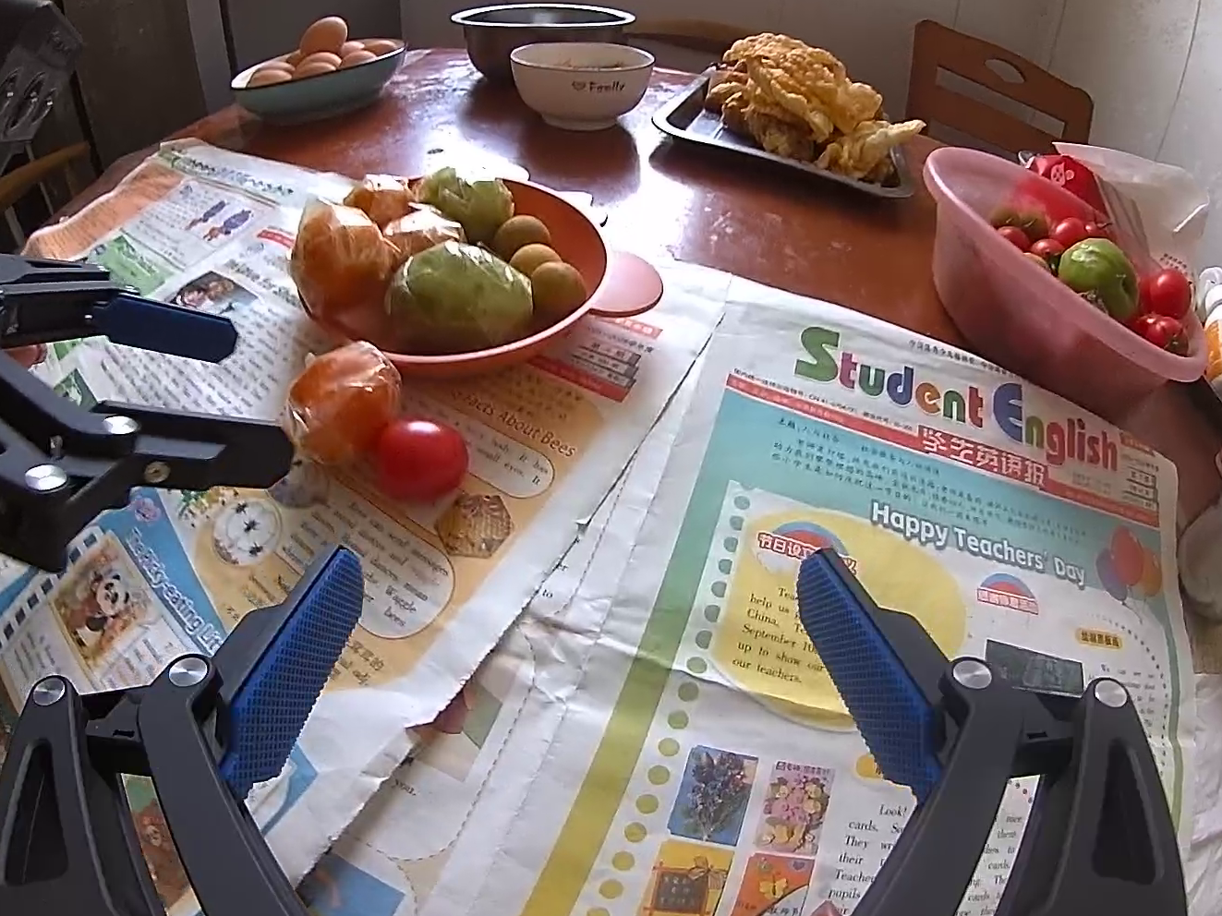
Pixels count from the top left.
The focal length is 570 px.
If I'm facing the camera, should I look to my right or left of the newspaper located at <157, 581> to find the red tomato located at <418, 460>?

left

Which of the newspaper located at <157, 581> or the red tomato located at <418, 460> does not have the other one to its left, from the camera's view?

the newspaper

